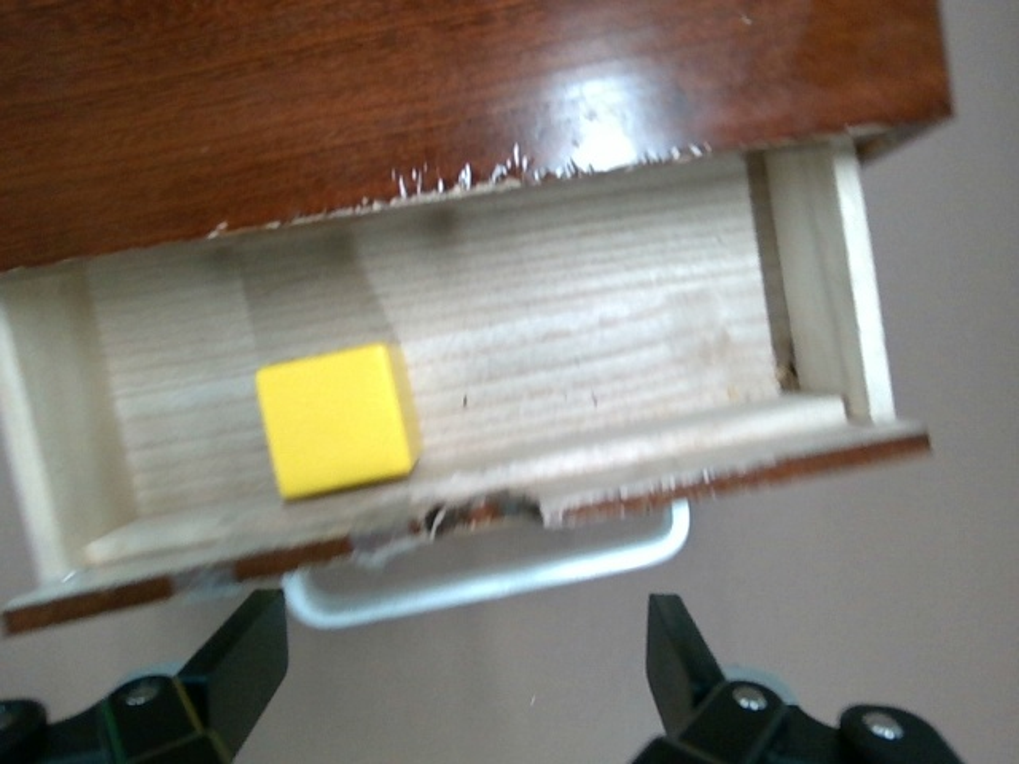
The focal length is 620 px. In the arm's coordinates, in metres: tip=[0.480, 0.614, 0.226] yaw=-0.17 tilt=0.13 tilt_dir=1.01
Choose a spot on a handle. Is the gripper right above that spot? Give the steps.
Handle: at (320, 608)
Where the gripper would land: (474, 532)
Gap right in the image: about -0.060 m
Gap up in the image: about -0.028 m
Image right, in the arm's axes = (cos(yaw), sin(yaw)) = (cos(-0.17), sin(-0.17)) = (0.986, -0.169)
Image up, in the arm's axes = (-sin(yaw), cos(yaw)) = (0.169, 0.986)
Move = gap right * image right + gap up * image up = -0.060 * (0.986, -0.169) + (-0.028) * (0.169, 0.986) = (-0.064, -0.017) m
New position = tip + move = (0.480, 0.614) + (-0.064, -0.017) = (0.416, 0.597) m
Distance to move = sqrt((-0.064)^2 + (-0.017)^2) = 0.066 m
Lined up (within 0.02 m)? 0.066 >= 0.02, so no
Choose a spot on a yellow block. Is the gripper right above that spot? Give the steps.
Yellow block: at (338, 409)
Where the gripper would land: (474, 532)
Gap right in the image: about -0.048 m
Gap up in the image: about 0.051 m
Image right, in the arm's axes = (cos(yaw), sin(yaw)) = (cos(-0.17), sin(-0.17)) = (0.986, -0.169)
Image up, in the arm's axes = (-sin(yaw), cos(yaw)) = (0.169, 0.986)
Move = gap right * image right + gap up * image up = -0.048 * (0.986, -0.169) + 0.051 * (0.169, 0.986) = (-0.039, 0.058) m
New position = tip + move = (0.480, 0.614) + (-0.039, 0.058) = (0.441, 0.672) m
Distance to move = sqrt((-0.039)^2 + 0.058^2) = 0.070 m
Lined up (within 0.02 m)? 0.070 >= 0.02, so no
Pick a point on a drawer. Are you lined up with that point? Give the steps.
Drawer: at (631, 341)
Where the gripper would land: (474, 532)
Gap right in the image: about 0.070 m
Gap up in the image: about 0.078 m
Image right, in the arm's axes = (cos(yaw), sin(yaw)) = (cos(-0.17), sin(-0.17)) = (0.986, -0.169)
Image up, in the arm's axes = (-sin(yaw), cos(yaw)) = (0.169, 0.986)
Move = gap right * image right + gap up * image up = 0.070 * (0.986, -0.169) + 0.078 * (0.169, 0.986) = (0.082, 0.065) m
New position = tip + move = (0.480, 0.614) + (0.082, 0.065) = (0.562, 0.679) m
Distance to move = sqrt(0.082^2 + 0.065^2) = 0.105 m
Lined up (within 0.02 m)? 0.105 >= 0.02, so no
